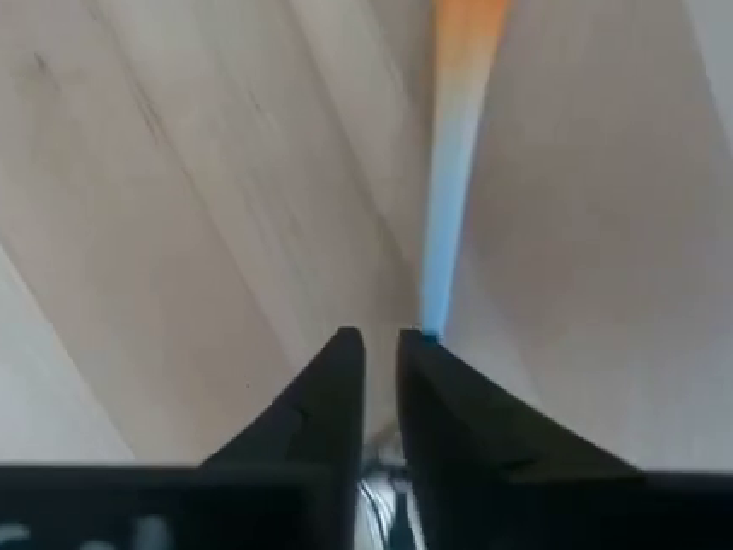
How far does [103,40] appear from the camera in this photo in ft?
0.35

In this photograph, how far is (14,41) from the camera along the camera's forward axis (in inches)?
4.25

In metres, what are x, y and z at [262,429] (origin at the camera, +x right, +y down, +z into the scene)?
(-0.013, 0.018, 0.065)

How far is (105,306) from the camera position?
123 millimetres

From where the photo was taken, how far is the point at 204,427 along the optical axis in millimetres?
130

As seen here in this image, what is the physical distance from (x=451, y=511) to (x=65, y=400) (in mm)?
102

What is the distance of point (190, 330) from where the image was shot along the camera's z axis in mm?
124

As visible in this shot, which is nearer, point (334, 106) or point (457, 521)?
point (457, 521)

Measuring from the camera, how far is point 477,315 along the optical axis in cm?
11.9

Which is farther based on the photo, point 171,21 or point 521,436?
point 171,21

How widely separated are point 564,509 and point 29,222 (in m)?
0.12

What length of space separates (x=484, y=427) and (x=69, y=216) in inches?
3.92

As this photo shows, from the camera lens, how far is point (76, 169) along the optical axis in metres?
0.12

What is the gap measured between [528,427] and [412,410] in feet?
0.08

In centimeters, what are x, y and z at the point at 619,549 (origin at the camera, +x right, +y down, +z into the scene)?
(1.8, 2.0, 4.1)

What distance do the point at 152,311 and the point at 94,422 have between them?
35 mm

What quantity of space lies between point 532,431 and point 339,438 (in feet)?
0.08

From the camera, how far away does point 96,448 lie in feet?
0.44

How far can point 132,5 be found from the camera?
0.10 meters

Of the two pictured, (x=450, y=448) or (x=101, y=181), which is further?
(x=101, y=181)

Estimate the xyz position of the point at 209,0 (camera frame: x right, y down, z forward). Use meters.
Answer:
(-0.031, -0.053, 0.104)
